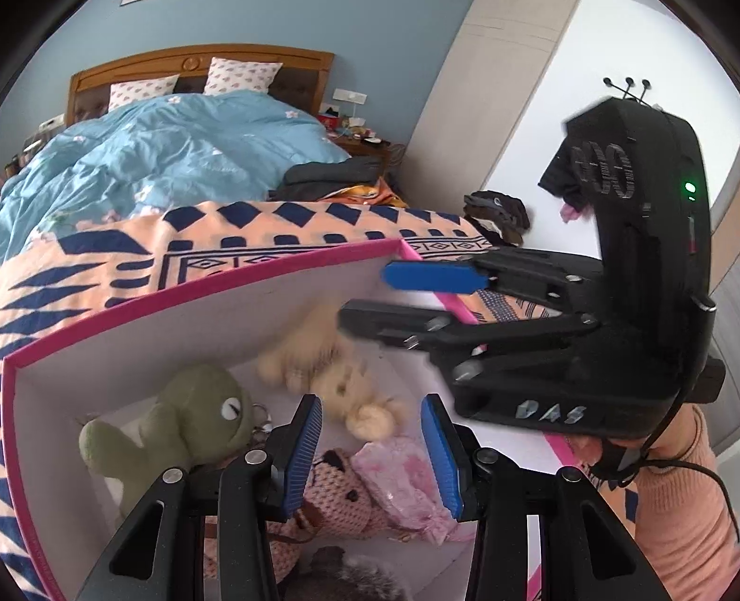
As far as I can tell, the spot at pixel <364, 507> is five inches from the camera.
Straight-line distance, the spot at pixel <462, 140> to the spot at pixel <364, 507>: eighty-three inches.
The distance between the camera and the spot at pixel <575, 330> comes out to three inches.
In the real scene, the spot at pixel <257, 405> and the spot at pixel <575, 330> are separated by eight inches, point to point.
